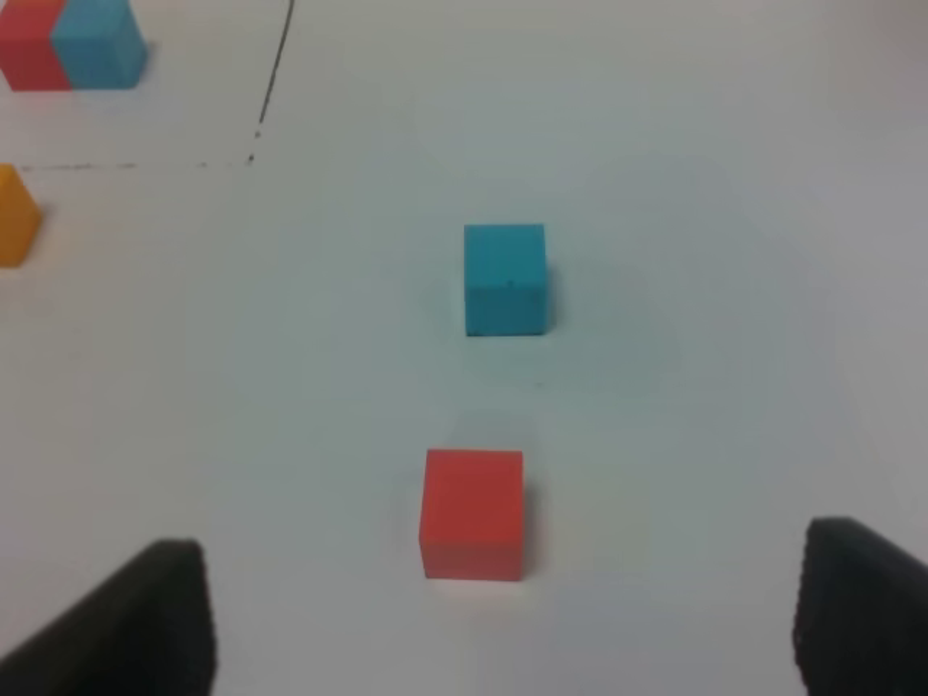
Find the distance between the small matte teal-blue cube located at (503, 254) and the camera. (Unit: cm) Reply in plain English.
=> The small matte teal-blue cube located at (503, 254) appears at a camera distance of 40.3 centimeters.
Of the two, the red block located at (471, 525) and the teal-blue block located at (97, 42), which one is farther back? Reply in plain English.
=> Between the red block located at (471, 525) and the teal-blue block located at (97, 42), the object deeper in the scene is the teal-blue block.
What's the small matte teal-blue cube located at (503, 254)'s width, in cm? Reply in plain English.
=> The physical width of the small matte teal-blue cube located at (503, 254) comes out to 3.7 centimeters.
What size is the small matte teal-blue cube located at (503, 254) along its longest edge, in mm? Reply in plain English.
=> The estimated length of the small matte teal-blue cube located at (503, 254) is 52 millimeters.
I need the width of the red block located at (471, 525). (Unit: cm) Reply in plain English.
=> From the image, the width of the red block located at (471, 525) is estimated at 3.7 centimeters.
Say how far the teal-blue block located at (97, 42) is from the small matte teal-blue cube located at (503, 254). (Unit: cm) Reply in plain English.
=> A straight line from the teal-blue block located at (97, 42) to the small matte teal-blue cube located at (503, 254) would be 29.2 centimeters long.
